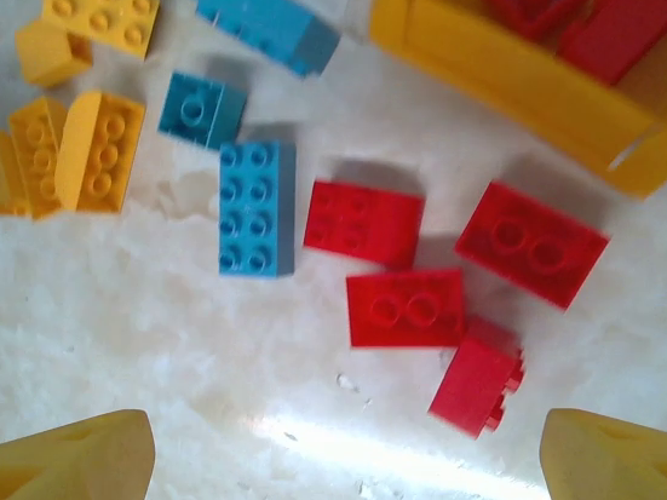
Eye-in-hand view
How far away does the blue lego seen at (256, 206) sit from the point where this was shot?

0.224 m.

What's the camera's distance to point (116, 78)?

0.274 m.

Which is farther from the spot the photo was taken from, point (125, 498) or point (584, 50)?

Point (584, 50).

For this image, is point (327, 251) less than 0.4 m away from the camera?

Yes.

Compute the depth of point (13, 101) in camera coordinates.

0.304 m.

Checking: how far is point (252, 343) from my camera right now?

0.249 m.

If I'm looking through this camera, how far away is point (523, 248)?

0.182 m.

